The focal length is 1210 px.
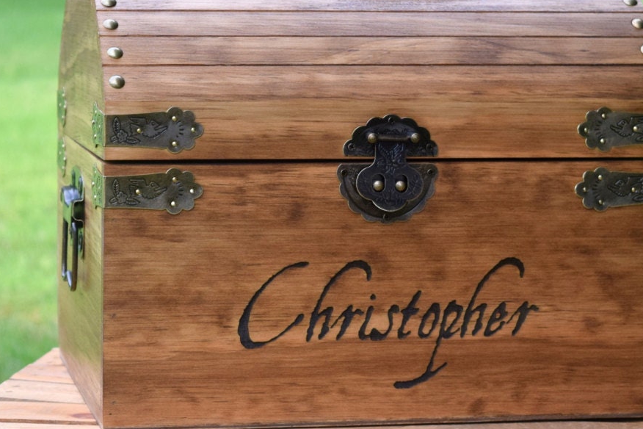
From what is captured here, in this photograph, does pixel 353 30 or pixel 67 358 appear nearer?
pixel 353 30

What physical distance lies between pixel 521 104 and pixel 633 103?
0.63ft

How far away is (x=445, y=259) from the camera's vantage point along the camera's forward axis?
2024 millimetres

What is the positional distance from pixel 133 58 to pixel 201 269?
1.15 feet

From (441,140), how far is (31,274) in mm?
2607

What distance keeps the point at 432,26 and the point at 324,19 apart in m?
0.18

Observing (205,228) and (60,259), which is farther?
(60,259)

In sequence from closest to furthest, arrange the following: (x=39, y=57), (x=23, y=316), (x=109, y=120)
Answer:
(x=109, y=120), (x=23, y=316), (x=39, y=57)

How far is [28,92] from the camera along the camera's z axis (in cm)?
726

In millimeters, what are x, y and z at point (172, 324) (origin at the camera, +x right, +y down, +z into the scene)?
(-241, 177, 1965)

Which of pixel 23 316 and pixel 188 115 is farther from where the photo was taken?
pixel 23 316

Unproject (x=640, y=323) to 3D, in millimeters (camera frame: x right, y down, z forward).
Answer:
(550, 188, 2089)

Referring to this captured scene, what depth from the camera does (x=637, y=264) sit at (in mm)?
2069

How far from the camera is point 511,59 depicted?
201cm

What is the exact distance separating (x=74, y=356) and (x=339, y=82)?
0.77 meters

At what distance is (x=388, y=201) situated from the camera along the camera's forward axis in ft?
6.48

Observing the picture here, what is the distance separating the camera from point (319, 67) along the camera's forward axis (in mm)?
1961

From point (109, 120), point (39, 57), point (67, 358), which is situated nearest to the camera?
point (109, 120)

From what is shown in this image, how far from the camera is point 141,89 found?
189cm

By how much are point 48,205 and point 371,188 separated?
3.44 meters

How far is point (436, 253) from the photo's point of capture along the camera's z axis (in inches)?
79.6

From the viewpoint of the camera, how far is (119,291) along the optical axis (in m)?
1.94

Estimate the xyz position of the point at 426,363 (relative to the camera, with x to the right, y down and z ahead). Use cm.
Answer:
(18, 25, 204)
